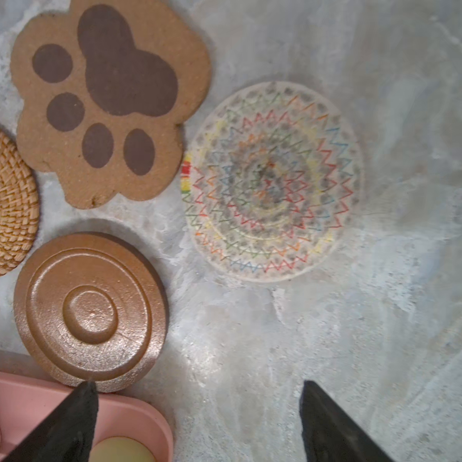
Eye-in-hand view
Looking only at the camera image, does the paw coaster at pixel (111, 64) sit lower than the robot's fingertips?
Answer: no
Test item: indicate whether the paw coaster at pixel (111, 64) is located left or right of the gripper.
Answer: left
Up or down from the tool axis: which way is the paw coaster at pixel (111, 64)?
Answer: up
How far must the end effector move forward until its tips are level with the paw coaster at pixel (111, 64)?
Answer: approximately 12.1 cm
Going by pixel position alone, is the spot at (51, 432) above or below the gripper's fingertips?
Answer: below
